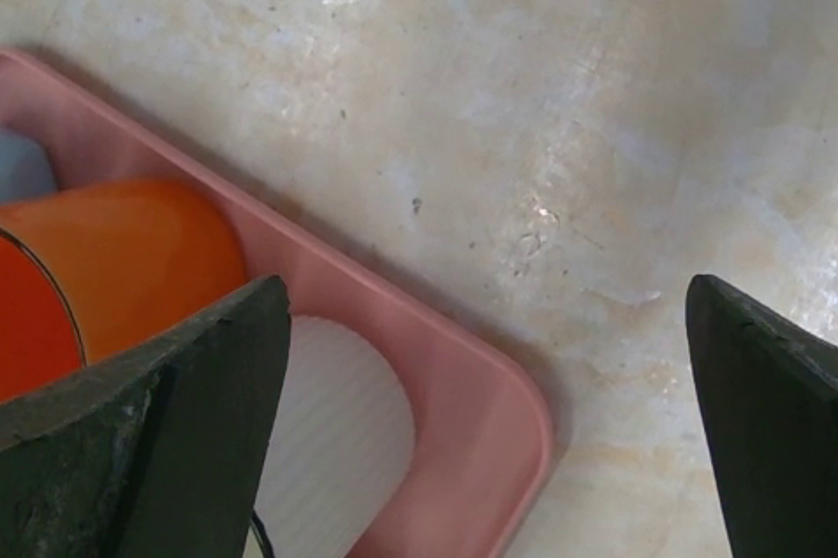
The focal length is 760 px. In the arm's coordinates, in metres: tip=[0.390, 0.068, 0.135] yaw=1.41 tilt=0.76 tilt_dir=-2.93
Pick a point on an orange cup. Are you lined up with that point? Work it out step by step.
Orange cup: at (53, 282)
Spot straight below the gripper: (605, 193)
Error right in the picture ≈ -0.155 m
Error up in the picture ≈ -0.025 m
Picture right, in the arm's axes = (cos(yaw), sin(yaw)) = (cos(1.41), sin(1.41)) = (0.160, 0.987)
Picture up, in the arm's axes = (-sin(yaw), cos(yaw)) = (-0.987, 0.160)
Move = error right · picture right + error up · picture up = -0.155 · (0.160, 0.987) + (-0.025) · (-0.987, 0.160) = (0.000, -0.157) m
Goal = tip + move = (0.390, 0.068) + (0.000, -0.157) = (0.390, -0.089) m
Distance to move = √(0.000² + (-0.157)²) = 0.157 m
Lined up (within 0.02 m)? 0.157 ≥ 0.02, so no
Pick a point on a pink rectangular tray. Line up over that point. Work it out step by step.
Pink rectangular tray: at (426, 551)
Spot straight below the gripper: (605, 193)
Error right in the picture ≈ -0.071 m
Error up in the picture ≈ -0.157 m
Picture right, in the arm's axes = (cos(yaw), sin(yaw)) = (cos(1.41), sin(1.41)) = (0.160, 0.987)
Picture up, in the arm's axes = (-sin(yaw), cos(yaw)) = (-0.987, 0.160)
Move = error right · picture right + error up · picture up = -0.071 · (0.160, 0.987) + (-0.157) · (-0.987, 0.160) = (0.144, -0.095) m
Goal = tip + move = (0.390, 0.068) + (0.144, -0.095) = (0.534, -0.027) m
Distance to move = √(0.144² + (-0.095)²) = 0.173 m
Lined up before the move (within 0.02 m)? 0.173 ≥ 0.02, so no
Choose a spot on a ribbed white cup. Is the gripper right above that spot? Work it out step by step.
Ribbed white cup: at (344, 423)
Spot straight below the gripper: (605, 193)
Error right in the picture ≈ -0.079 m
Error up in the picture ≈ -0.079 m
Picture right, in the arm's axes = (cos(yaw), sin(yaw)) = (cos(1.41), sin(1.41)) = (0.160, 0.987)
Picture up, in the arm's axes = (-sin(yaw), cos(yaw)) = (-0.987, 0.160)
Move = error right · picture right + error up · picture up = -0.079 · (0.160, 0.987) + (-0.079) · (-0.987, 0.160) = (0.065, -0.091) m
Goal = tip + move = (0.390, 0.068) + (0.065, -0.091) = (0.455, -0.023) m
Distance to move = √(0.065² + (-0.091)²) = 0.112 m
Lined up (within 0.02 m)? 0.112 ≥ 0.02, so no
